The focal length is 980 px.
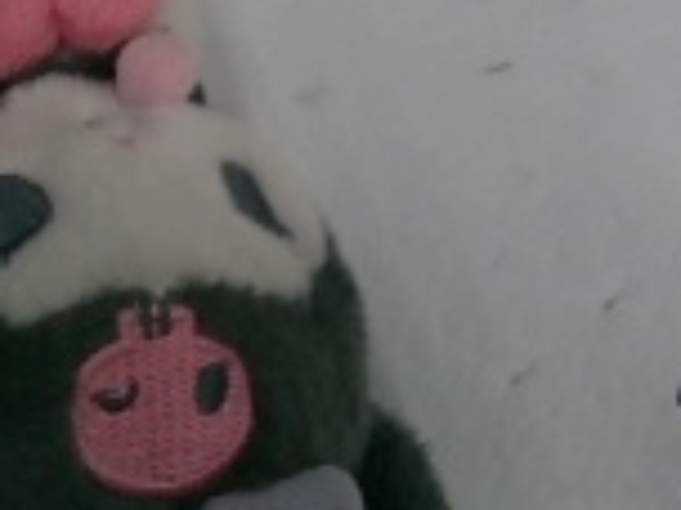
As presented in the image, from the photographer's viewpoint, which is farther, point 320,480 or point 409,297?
point 409,297

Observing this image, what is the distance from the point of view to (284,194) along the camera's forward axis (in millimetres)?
111

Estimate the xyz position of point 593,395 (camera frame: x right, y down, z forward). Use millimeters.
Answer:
(36, 20, 157)

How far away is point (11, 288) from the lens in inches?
3.58

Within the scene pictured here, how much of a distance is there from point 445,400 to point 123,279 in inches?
2.81

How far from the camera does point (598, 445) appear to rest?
15.5 cm

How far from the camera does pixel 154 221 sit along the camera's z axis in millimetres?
97

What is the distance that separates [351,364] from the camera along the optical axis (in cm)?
10.8

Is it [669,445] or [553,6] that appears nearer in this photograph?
[669,445]

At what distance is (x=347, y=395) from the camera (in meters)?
0.11

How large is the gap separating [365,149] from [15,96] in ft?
0.23

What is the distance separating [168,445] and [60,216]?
0.98 inches

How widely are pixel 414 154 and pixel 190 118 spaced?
0.06 m

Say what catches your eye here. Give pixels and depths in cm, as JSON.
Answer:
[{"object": "plush toy", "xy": [132, 391], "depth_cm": 9.3}]

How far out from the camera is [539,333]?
0.16 m

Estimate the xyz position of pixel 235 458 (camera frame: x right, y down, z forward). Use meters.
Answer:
(-0.011, 0.020, 0.098)

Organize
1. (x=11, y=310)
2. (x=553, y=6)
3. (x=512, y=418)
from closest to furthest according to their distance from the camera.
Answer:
(x=11, y=310) < (x=512, y=418) < (x=553, y=6)

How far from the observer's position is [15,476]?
9.0cm
